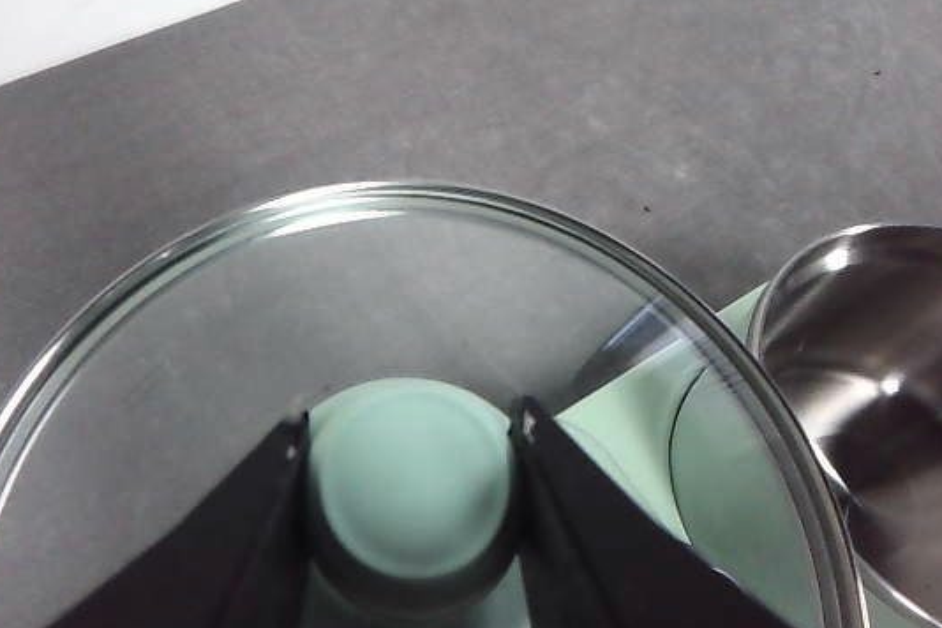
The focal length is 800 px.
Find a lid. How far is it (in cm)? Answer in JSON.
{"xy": [67, 480], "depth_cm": 14.0}
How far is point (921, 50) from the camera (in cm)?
58.2
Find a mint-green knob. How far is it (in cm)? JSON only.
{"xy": [411, 530], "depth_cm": 10.0}
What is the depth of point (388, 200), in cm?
17.6
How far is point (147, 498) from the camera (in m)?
0.143
